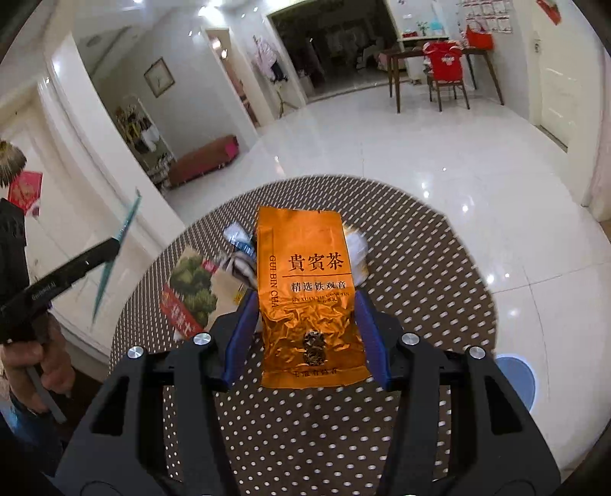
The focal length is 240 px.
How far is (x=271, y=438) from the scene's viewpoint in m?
0.140

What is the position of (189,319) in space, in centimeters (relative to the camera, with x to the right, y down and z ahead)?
(-13.0, 9.2, 23.0)

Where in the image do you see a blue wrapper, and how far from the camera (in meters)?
(239,238), 0.303 meters

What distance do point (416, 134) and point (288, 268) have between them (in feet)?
7.382

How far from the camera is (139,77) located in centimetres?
228.5

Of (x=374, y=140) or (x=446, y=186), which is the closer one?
(x=446, y=186)

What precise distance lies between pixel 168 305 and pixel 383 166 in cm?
172.0

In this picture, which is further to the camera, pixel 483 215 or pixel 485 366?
pixel 483 215

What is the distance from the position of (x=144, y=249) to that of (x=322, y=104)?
365.0 cm

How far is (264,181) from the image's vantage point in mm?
2183

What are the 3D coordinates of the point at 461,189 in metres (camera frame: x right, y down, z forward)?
(0.963, -0.298, 1.220)

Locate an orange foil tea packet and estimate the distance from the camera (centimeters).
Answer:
(309,298), 11.8 centimeters

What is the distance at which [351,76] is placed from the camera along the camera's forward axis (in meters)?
4.335

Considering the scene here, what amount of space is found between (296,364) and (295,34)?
5.514 meters

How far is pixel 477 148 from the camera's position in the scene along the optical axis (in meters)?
1.431

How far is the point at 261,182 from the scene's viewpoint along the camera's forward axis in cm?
220.7

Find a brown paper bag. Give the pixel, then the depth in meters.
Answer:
[199, 293], 0.246 meters

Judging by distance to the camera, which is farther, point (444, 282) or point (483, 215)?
point (483, 215)

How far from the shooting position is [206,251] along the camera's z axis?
379 mm

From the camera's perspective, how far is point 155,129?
2883 mm
